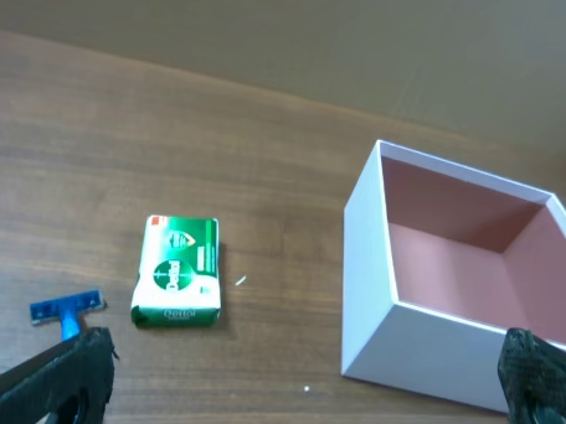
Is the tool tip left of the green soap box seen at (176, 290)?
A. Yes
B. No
B
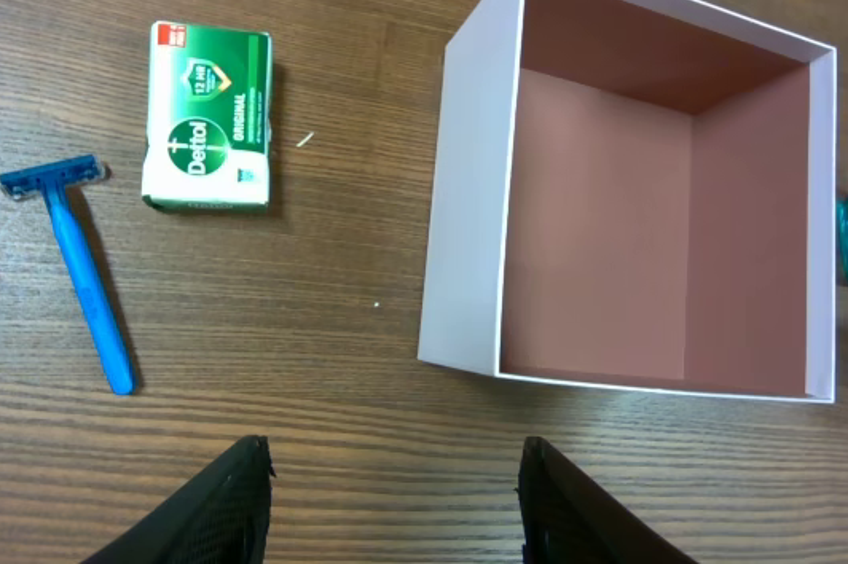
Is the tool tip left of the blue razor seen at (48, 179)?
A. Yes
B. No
B
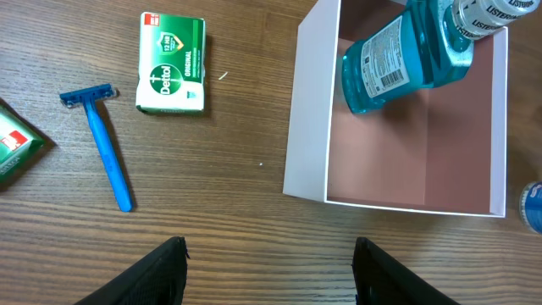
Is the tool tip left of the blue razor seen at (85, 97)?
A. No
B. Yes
A
